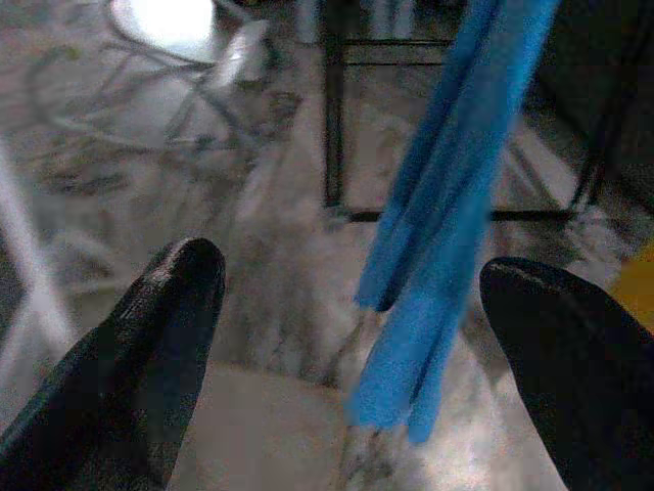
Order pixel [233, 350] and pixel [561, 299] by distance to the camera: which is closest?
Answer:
pixel [561, 299]
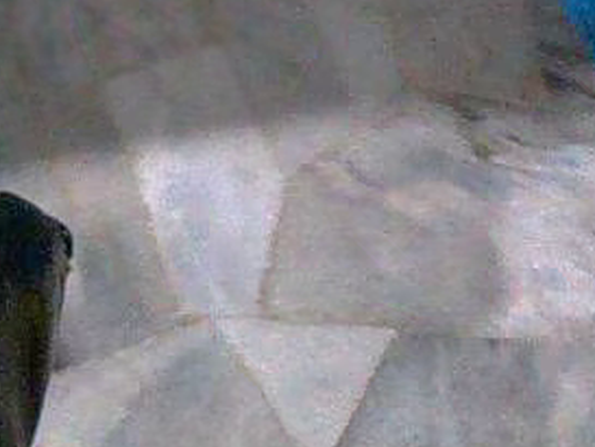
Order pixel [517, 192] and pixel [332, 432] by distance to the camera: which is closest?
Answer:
pixel [332, 432]
